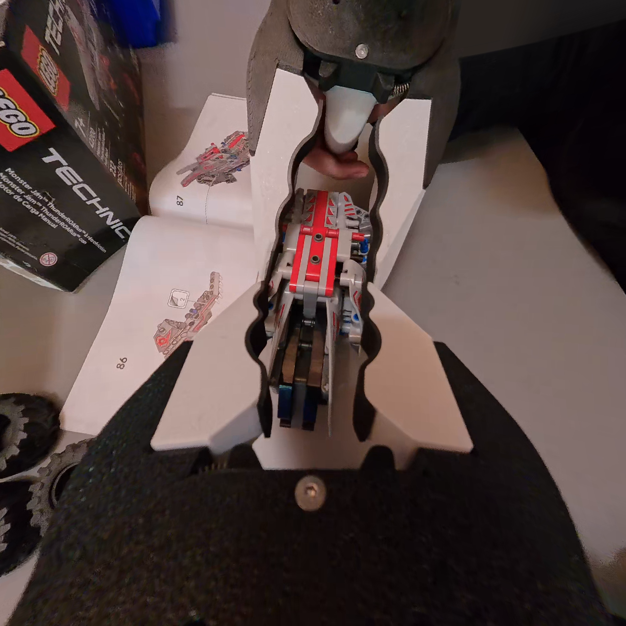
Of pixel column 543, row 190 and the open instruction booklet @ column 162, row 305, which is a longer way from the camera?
pixel column 543, row 190

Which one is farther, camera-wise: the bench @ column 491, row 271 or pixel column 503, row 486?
bench @ column 491, row 271

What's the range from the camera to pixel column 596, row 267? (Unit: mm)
259

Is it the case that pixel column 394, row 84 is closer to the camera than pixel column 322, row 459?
yes

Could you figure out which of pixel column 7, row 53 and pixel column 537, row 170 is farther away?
pixel column 537, row 170

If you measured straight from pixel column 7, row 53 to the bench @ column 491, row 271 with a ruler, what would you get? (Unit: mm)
361

